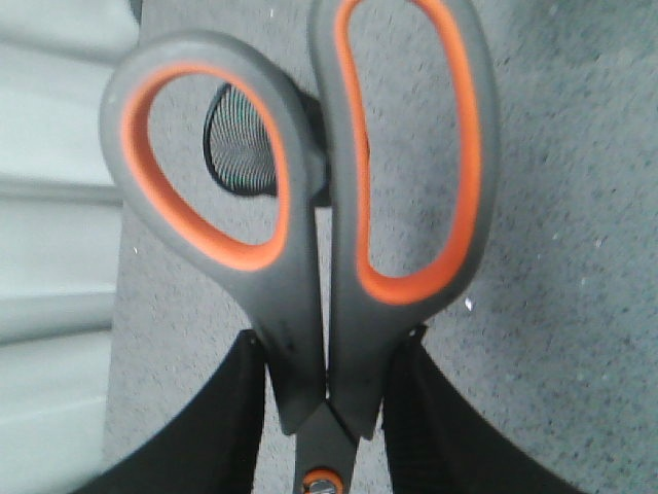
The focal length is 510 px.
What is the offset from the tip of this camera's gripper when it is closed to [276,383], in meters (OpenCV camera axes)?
(-0.012, 0.003, 0.002)

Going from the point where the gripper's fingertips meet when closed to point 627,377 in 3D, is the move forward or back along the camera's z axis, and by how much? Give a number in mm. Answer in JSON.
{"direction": "forward", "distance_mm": 180}

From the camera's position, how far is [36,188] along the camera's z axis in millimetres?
507

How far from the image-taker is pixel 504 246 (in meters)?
0.340

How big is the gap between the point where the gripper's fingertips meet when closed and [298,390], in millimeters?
9

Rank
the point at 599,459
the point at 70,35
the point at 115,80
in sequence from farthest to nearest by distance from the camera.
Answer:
the point at 70,35 > the point at 599,459 > the point at 115,80

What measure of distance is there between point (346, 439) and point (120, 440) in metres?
0.492

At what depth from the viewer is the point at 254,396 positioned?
0.290ft

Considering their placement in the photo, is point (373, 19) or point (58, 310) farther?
point (58, 310)

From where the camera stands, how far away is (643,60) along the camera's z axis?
12.07 inches

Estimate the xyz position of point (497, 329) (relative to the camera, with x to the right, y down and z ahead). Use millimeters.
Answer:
(111, 68, 338)

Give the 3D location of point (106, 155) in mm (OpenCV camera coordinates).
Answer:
(-44, -14, 101)

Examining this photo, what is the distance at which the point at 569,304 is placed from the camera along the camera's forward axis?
31.7 centimetres

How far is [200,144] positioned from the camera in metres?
0.505

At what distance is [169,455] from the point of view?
0.222 ft

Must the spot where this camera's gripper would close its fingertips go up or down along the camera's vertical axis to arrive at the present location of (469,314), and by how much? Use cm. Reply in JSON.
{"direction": "down", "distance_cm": 2.7}

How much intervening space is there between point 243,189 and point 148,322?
0.249 m

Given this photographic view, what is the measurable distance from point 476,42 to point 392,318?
0.193 feet

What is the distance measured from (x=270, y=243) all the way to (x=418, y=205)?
0.916 ft

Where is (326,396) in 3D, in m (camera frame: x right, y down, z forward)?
(-0.001, 0.040, 0.120)

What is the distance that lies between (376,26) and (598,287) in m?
0.254

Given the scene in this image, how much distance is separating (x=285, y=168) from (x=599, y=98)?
0.288m

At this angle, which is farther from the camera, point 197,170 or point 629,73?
point 197,170

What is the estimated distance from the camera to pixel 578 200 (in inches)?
12.55

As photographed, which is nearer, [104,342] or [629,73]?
[629,73]

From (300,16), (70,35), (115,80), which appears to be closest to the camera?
(115,80)

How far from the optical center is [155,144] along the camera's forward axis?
0.542 metres
